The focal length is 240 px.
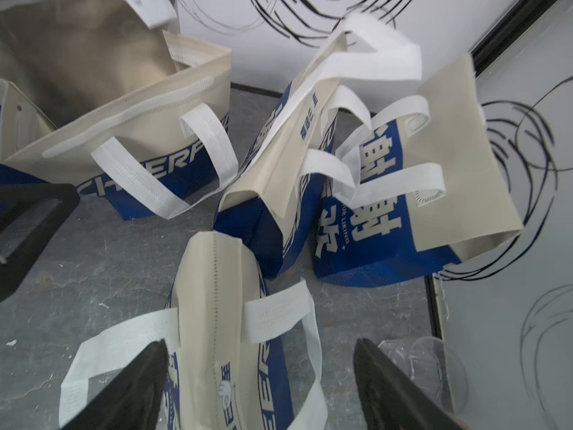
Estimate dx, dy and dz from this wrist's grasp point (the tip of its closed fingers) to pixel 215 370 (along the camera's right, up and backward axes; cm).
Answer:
(-3.2, -3.4, -4.2)

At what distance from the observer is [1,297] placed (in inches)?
4.83

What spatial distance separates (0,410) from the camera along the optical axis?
0.870 ft

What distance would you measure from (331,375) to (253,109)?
19.35 inches

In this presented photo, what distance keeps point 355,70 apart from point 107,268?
41.0 cm

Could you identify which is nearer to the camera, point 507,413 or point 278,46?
point 507,413

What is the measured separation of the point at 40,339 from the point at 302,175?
41.4cm

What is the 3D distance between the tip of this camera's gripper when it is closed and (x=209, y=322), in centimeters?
5.8

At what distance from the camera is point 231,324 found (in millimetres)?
153

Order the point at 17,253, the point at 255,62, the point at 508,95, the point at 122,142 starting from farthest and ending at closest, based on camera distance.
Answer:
the point at 255,62 > the point at 508,95 > the point at 122,142 > the point at 17,253

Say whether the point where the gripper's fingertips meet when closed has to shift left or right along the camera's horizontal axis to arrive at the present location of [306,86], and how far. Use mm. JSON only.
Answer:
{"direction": "right", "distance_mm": 23}

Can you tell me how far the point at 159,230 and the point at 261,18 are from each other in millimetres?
420

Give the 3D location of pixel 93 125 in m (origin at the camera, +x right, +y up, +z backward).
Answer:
(-0.161, 0.069, -0.183)

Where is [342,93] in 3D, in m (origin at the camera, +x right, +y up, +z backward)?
(0.053, 0.112, -0.244)

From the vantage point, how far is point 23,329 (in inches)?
11.68

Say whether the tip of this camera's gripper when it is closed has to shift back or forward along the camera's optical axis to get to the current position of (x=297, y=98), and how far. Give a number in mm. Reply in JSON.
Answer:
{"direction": "forward", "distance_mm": 84}

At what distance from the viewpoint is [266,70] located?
544mm

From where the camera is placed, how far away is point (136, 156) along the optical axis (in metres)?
0.229

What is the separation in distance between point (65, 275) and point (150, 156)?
0.842 ft

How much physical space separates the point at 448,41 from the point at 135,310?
70.6 centimetres

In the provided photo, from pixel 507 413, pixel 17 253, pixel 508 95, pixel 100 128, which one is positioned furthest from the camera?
pixel 508 95

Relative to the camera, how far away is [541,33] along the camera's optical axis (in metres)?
0.417

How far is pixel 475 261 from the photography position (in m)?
0.458

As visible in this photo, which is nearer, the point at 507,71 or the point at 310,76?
the point at 310,76

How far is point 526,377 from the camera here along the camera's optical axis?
14.29 inches

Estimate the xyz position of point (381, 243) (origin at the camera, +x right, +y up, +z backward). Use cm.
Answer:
(10.6, -3.0, -28.7)

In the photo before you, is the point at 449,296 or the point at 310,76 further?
the point at 449,296
